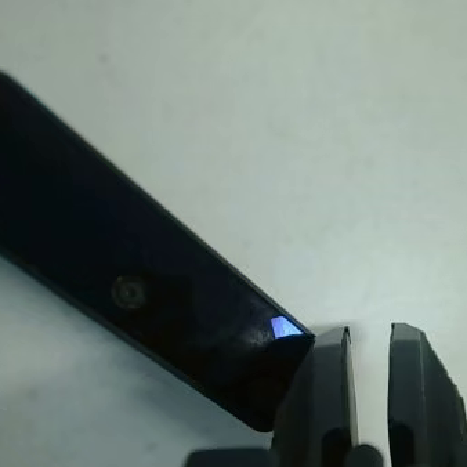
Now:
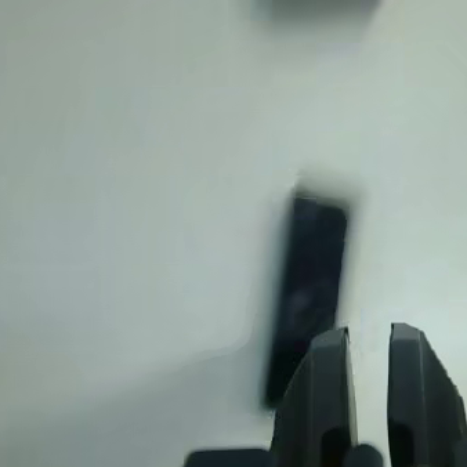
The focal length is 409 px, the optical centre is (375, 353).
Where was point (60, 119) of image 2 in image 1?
out of view
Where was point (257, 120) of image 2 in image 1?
out of view
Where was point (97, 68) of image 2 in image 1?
out of view
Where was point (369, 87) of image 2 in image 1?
out of view
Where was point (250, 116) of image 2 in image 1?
out of view
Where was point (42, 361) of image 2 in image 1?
out of view
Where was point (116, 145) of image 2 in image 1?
out of view
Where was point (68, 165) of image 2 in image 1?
out of view
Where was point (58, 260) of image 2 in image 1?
out of view
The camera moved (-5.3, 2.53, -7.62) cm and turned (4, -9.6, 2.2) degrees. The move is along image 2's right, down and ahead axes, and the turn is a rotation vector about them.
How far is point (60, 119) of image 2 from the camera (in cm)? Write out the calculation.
Match in image 1: out of view, so can't triangulate
Estimated depth ≈ 14.0 cm
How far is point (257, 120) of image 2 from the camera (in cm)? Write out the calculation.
Match in image 1: out of view, so can't triangulate
Estimated depth ≈ 16.1 cm
